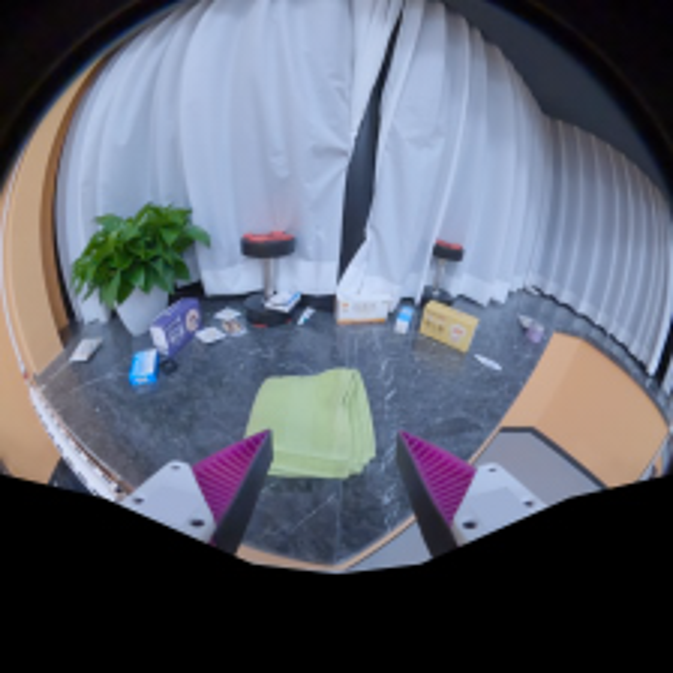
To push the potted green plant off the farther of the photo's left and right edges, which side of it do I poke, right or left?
left
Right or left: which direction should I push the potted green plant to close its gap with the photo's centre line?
right
